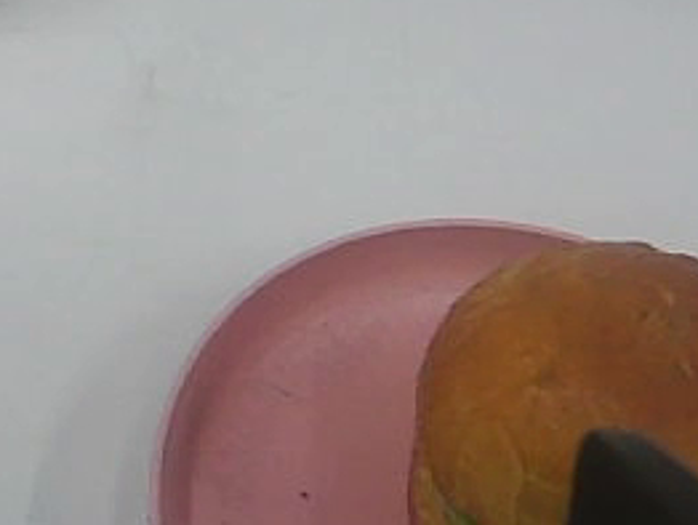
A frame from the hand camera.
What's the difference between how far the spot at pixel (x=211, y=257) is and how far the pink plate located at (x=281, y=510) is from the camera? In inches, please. Something like 2.7 in.
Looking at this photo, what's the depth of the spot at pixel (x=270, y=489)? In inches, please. Estimated at 15.7 in.
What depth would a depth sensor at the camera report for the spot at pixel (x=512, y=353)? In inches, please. Depth: 13.0 in.
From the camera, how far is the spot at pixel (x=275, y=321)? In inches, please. It's 16.8 in away.
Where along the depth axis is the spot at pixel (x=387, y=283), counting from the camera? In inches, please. I'd estimate 17.4 in.
